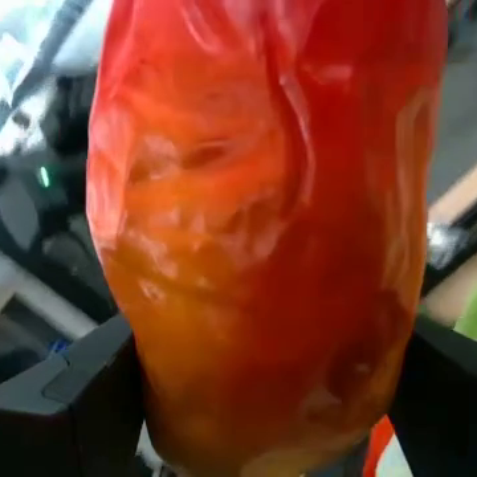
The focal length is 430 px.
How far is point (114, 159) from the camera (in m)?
0.074
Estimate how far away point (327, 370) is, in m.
0.073
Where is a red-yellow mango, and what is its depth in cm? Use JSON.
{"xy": [261, 225], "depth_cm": 6.5}
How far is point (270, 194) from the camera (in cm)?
6.4
